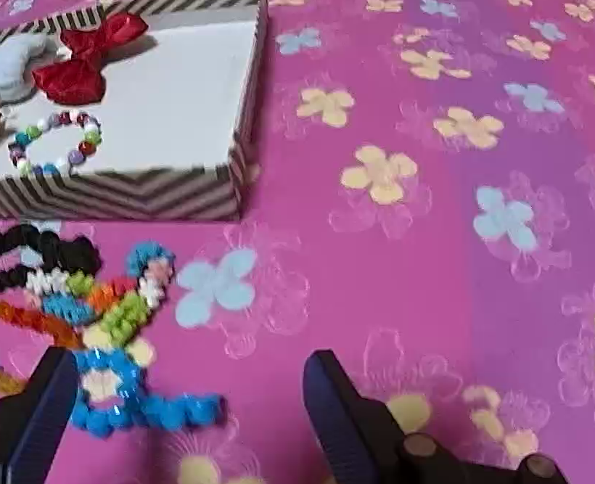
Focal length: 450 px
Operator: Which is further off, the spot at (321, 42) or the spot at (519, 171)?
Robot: spot at (321, 42)
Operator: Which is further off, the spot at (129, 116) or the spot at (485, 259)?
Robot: spot at (129, 116)
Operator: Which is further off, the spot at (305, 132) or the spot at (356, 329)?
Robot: spot at (305, 132)
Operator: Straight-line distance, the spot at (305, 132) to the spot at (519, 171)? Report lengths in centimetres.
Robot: 12.6
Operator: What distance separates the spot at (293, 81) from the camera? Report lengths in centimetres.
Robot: 28.5
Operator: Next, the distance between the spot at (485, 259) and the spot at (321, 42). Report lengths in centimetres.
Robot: 21.2
